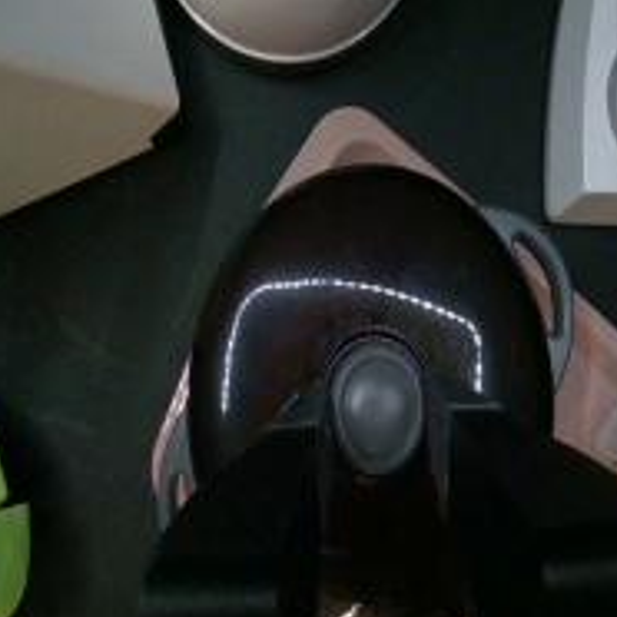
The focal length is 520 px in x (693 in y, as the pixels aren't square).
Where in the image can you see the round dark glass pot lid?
[359, 383]

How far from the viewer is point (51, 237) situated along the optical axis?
0.232m

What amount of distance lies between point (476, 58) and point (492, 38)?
0.011 meters

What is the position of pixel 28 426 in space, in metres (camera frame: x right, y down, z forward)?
(-0.117, 0.037, 0.227)

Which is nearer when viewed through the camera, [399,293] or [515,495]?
[515,495]

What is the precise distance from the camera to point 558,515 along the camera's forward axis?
0.241ft

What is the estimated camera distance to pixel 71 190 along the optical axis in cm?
23.3

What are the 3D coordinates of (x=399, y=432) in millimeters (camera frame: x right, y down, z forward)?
(24, 24, 133)

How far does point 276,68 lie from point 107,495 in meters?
0.153

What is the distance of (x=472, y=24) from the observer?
0.235 metres

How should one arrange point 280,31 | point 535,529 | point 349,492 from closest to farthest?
point 535,529, point 349,492, point 280,31

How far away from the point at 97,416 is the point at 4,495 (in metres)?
0.040

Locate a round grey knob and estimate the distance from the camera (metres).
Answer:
(376, 416), 0.134 metres

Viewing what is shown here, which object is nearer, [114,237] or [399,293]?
[399,293]

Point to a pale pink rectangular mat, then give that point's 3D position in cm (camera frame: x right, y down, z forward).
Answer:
[592,376], at (12.6, 2.2, 21.9)

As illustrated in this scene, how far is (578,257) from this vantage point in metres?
0.227

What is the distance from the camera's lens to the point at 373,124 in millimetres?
221

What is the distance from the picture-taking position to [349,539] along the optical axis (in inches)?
5.74

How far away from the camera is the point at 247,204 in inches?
9.07

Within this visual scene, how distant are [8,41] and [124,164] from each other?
7.8cm
